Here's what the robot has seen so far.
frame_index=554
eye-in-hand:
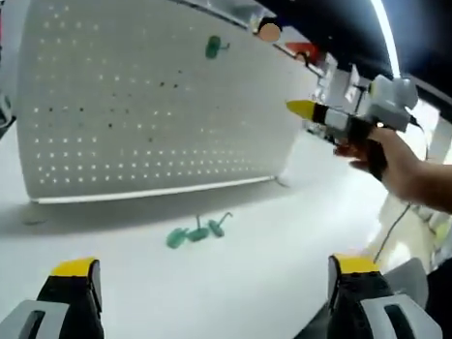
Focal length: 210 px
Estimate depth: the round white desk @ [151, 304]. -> about 21.5 cm
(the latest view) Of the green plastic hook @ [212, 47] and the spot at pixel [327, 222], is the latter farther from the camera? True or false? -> true
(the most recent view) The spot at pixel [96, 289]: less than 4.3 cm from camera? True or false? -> false
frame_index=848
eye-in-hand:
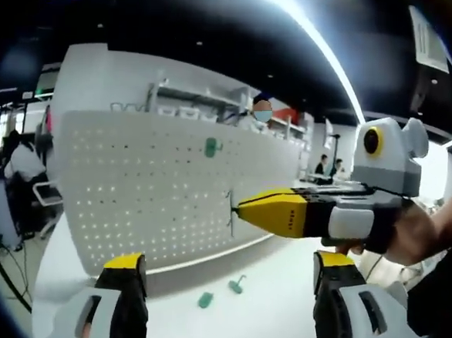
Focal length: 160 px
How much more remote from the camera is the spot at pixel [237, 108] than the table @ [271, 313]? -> about 269.6 cm
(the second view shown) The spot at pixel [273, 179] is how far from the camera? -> about 52.4 cm
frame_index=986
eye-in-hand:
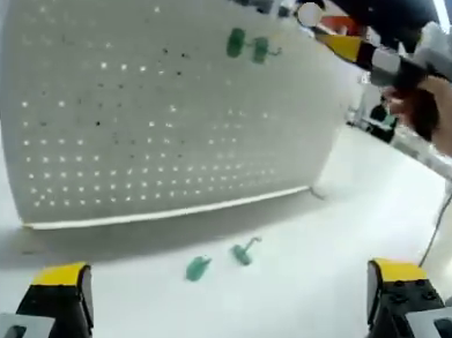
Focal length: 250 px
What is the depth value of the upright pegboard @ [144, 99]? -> about 30.7 cm
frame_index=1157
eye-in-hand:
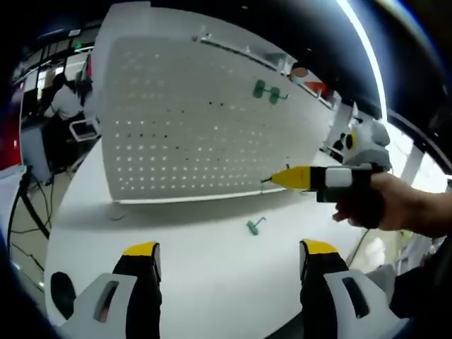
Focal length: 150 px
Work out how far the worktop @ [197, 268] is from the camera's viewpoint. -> about 24.2 cm
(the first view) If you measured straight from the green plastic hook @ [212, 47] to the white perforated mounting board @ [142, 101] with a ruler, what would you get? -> about 15.8 cm
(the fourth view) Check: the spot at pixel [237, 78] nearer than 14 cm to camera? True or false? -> false
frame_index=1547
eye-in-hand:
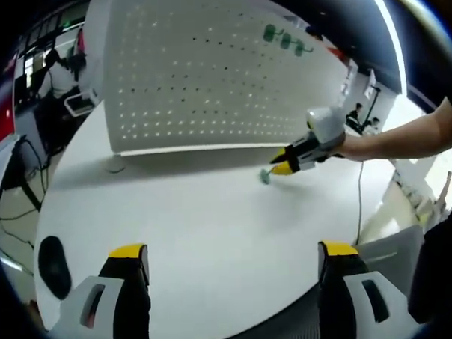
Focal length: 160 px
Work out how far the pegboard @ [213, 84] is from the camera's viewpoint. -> about 29.6 cm
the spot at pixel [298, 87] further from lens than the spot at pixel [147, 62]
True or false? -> true
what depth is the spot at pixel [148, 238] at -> about 20.2 cm
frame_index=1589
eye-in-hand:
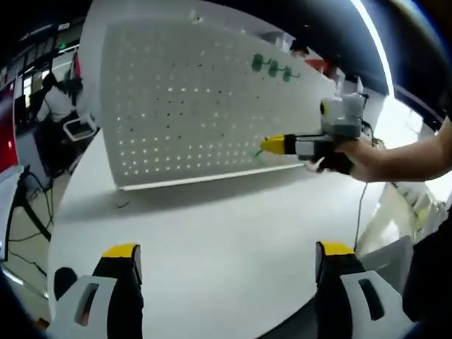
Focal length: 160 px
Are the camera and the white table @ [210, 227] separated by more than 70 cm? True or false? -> false
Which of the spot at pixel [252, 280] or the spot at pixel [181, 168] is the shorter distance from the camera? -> the spot at pixel [252, 280]
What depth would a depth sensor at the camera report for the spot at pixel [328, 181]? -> about 55.5 cm
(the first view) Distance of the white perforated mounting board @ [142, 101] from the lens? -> about 30.3 cm
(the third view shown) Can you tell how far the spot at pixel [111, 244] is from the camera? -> about 34.5 cm
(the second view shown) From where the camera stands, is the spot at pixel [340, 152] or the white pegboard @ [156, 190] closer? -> the white pegboard @ [156, 190]
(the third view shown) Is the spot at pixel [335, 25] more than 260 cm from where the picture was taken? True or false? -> true
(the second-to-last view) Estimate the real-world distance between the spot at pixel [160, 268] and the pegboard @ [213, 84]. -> about 33.8 cm
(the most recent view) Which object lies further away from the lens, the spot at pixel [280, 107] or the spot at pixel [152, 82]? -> the spot at pixel [280, 107]
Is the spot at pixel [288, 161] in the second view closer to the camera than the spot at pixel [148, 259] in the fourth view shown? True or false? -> false
